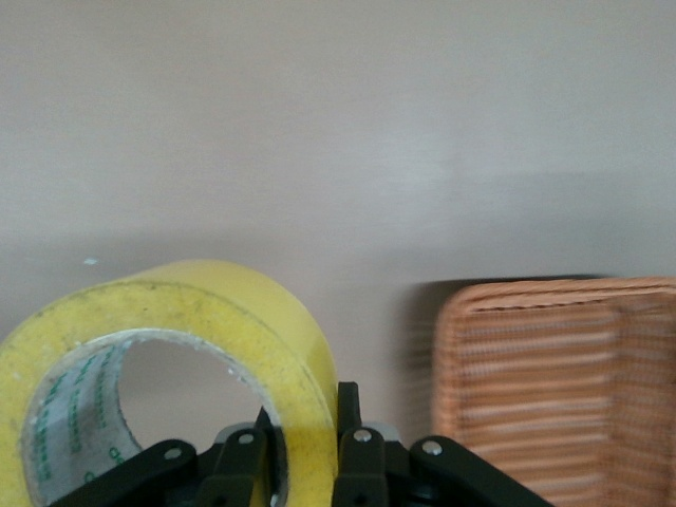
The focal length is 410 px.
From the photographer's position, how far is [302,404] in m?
0.12

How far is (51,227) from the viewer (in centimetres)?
33.0

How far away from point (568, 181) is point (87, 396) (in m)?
0.41

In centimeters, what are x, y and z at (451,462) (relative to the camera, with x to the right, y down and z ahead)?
(2.8, 5.2, 10.3)

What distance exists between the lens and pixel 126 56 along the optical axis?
32.4cm

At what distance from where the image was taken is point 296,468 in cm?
12.2

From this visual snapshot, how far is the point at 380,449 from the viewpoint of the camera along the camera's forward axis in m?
0.11

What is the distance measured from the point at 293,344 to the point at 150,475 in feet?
0.16

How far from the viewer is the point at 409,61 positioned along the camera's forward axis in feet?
1.16

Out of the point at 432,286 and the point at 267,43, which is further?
the point at 432,286

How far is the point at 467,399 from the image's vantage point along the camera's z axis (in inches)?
15.54

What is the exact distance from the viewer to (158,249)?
0.34 m

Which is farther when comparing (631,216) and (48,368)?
(631,216)

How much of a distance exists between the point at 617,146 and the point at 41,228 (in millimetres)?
519

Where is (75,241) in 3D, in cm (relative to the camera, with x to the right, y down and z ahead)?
(-21.8, -1.1, 33.4)

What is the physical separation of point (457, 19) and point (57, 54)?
13.00 inches

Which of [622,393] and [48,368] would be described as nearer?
[48,368]
